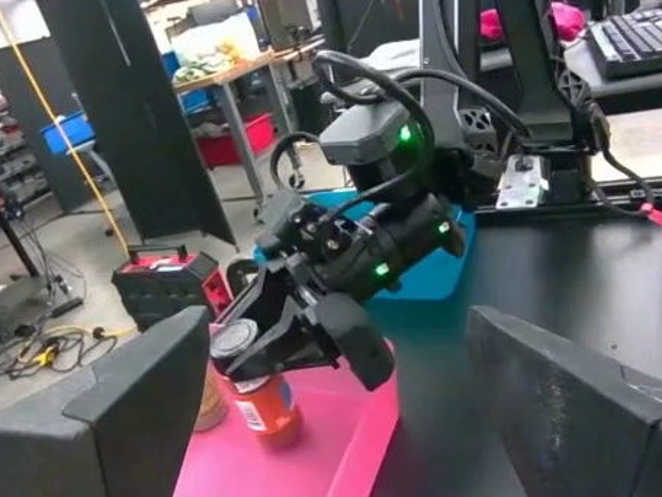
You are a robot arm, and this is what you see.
To be level with the blue tray at column 430, row 281, the gripper must still advance 36.6 centimeters.
To center on the blue tray at column 430, row 281, the arm must translate right.
The forward offset of the pink tray at column 317, row 464 from the gripper's fingertips along the tool axis is 19.3 centimeters.
